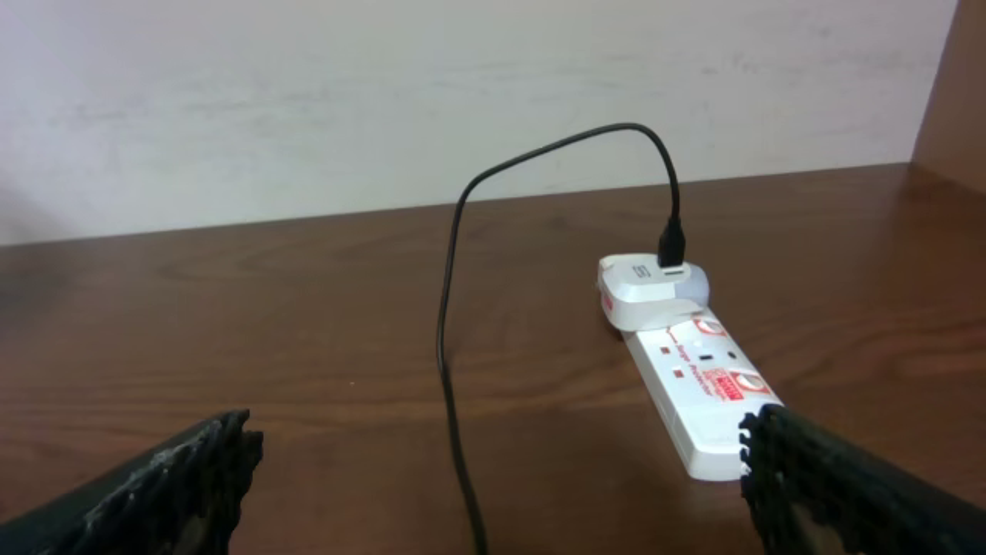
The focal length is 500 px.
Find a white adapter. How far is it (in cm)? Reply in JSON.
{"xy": [706, 386], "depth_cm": 28.7}
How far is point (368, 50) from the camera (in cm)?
52.7
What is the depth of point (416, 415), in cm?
32.6
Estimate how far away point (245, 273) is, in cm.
51.9
